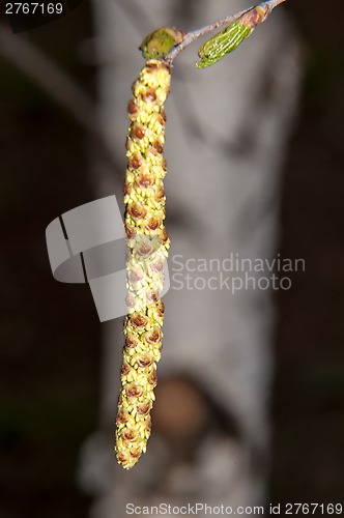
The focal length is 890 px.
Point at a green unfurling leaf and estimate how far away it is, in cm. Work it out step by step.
Position in the image: (223, 44)
Edges: (196, 64), (251, 27)
Span in the image = √((251 - 196)² + (64 - 27)²) = 66 px
Real span ≈ 1.0 cm
Distance = focal length · real span / span in the image = 890 · 1.0 / 66 = 13.5 cm
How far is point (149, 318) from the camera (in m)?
0.160
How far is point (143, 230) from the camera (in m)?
0.149
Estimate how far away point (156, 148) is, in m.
0.142
